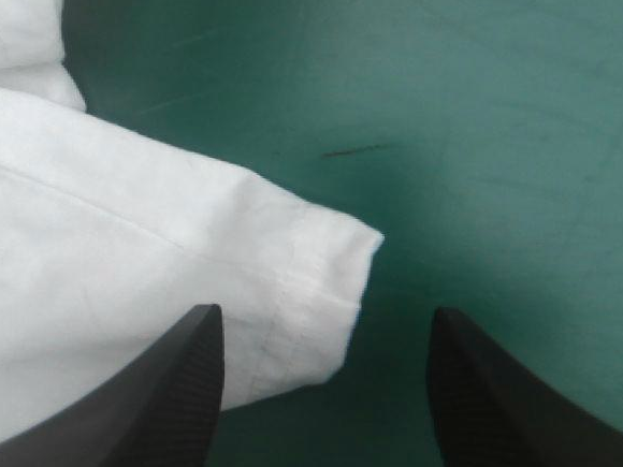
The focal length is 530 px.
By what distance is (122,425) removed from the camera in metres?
0.074

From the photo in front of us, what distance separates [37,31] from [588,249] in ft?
0.501

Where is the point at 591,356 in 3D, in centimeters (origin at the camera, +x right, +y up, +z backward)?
(7.2, -3.1, -13.8)

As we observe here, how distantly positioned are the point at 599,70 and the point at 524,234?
0.146 feet

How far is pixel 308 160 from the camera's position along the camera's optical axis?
14.0cm

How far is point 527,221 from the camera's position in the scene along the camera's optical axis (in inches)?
5.35

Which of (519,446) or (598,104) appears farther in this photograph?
(598,104)

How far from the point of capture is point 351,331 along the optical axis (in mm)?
141

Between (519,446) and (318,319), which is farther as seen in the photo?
(318,319)

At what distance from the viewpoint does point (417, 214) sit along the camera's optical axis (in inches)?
5.44

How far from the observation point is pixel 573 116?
5.19 inches

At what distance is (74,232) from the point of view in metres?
0.140

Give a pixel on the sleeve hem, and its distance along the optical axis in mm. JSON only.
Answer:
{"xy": [321, 283], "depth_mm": 136}

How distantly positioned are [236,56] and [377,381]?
9.5cm

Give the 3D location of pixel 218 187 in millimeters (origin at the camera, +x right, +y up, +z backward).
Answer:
(-25, 12, -140)

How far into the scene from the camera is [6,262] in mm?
140

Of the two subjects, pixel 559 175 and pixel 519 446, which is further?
pixel 559 175

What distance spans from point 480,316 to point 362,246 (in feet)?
0.117
